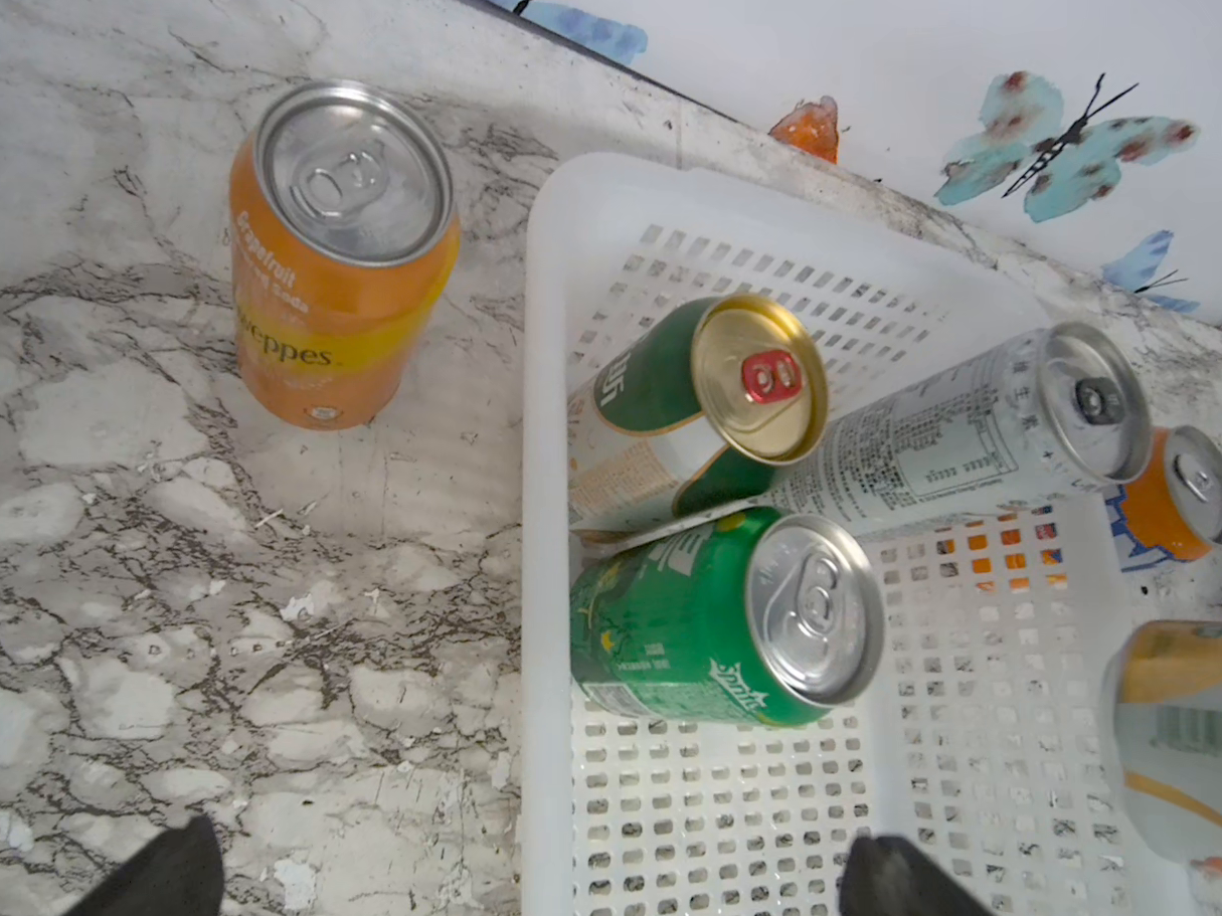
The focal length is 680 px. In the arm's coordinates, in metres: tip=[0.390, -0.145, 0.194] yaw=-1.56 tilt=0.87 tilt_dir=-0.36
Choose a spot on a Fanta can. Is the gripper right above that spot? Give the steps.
Fanta can: at (1180, 495)
Spot straight below the gripper: (343, 778)
Offset right in the picture ≈ 0.336 m
Offset up in the picture ≈ 0.106 m
Picture right, in the arm's axes = (cos(yaw), sin(yaw)) = (cos(-1.56), sin(-1.56)) = (0.011, -1.000)
Picture up, in the arm's axes = (-sin(yaw), cos(yaw)) = (1.000, 0.011)
Move = offset right * picture right + offset up * picture up = 0.336 * (0.011, -1.000) + 0.106 * (1.000, 0.011) = (0.110, -0.335) m
Target = tip + move = (0.390, -0.145) + (0.110, -0.335) = (0.500, -0.480) m
Distance to move = sqrt(0.110^2 + (-0.335)^2) = 0.353 m
Lined up (within 0.02 m)? 0.353 >= 0.02, so no
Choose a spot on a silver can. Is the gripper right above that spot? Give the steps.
Silver can: at (985, 433)
Spot straight below the gripper: (343, 778)
Offset right in the picture ≈ 0.185 m
Offset up in the picture ≈ 0.105 m
Picture right, in the arm's axes = (cos(yaw), sin(yaw)) = (cos(-1.56), sin(-1.56)) = (0.011, -1.000)
Picture up, in the arm's axes = (-sin(yaw), cos(yaw)) = (1.000, 0.011)
Move = offset right * picture right + offset up * picture up = 0.185 * (0.011, -1.000) + 0.105 * (1.000, 0.011) = (0.107, -0.184) m
Target = tip + move = (0.390, -0.145) + (0.107, -0.184) = (0.497, -0.329) m
Distance to move = sqrt(0.107^2 + (-0.184)^2) = 0.213 m
Lined up (within 0.02 m)? 0.213 >= 0.02, so no
